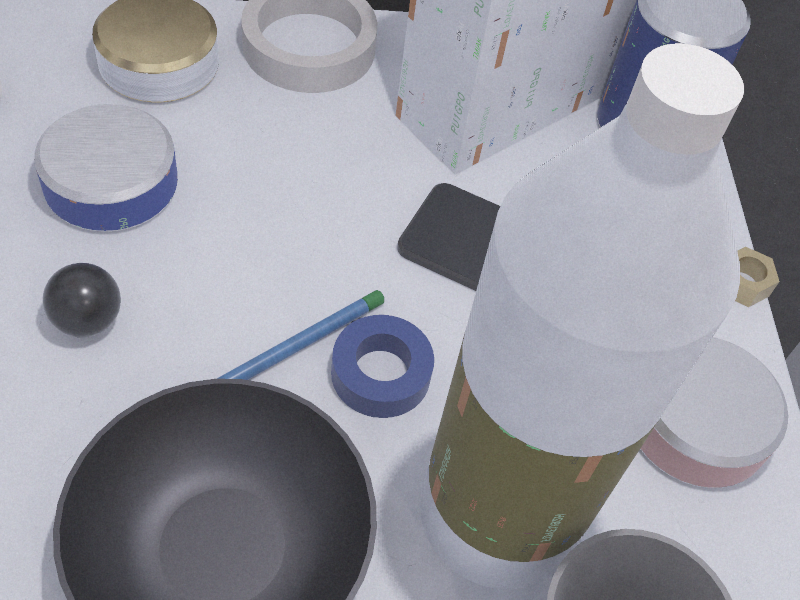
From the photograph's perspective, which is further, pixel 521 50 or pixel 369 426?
pixel 521 50

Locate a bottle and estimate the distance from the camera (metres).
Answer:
(585, 324), 0.321 metres

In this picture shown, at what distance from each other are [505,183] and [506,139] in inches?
1.33

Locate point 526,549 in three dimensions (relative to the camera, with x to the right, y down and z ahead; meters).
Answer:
(0.060, 0.118, 0.466)

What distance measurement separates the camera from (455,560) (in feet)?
1.65

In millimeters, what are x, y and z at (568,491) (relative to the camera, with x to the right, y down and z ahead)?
(71, 80, 412)

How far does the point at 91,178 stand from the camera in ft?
1.96

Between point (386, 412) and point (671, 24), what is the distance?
0.30m

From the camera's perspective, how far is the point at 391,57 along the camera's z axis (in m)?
0.74

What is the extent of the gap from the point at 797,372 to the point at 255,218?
82.2 cm

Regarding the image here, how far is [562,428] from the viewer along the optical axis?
369mm

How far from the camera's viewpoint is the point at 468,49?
0.60m

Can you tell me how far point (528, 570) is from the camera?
0.49m

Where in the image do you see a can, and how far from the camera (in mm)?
(106,167), 605 mm

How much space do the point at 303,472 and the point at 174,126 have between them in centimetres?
28.2

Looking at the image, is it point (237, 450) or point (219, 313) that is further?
point (219, 313)

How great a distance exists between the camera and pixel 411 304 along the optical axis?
610mm

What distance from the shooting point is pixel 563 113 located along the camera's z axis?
71.5 cm
